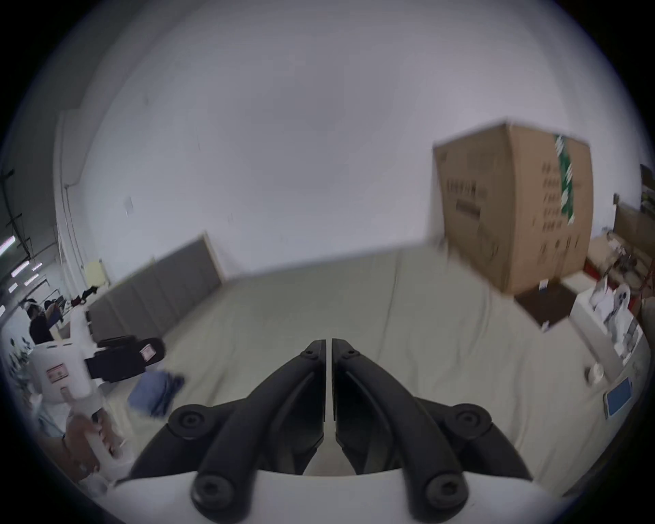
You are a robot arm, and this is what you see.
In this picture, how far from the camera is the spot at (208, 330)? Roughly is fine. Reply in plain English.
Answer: Around 732 millimeters.
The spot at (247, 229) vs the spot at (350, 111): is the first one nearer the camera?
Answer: nope
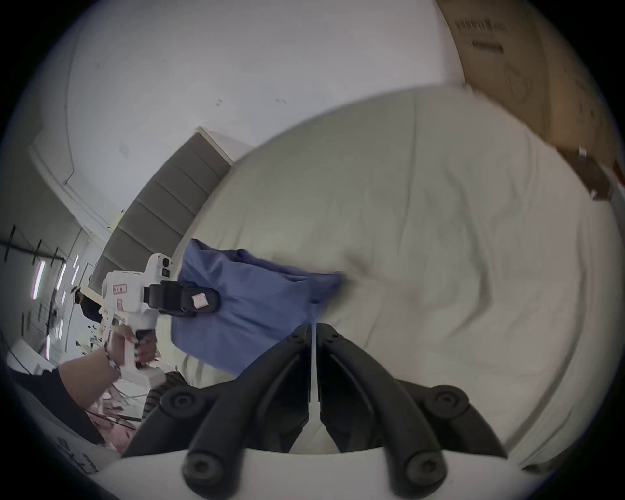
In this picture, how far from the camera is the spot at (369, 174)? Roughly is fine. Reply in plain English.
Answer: Around 331 millimeters.
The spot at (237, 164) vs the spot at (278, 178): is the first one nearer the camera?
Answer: nope
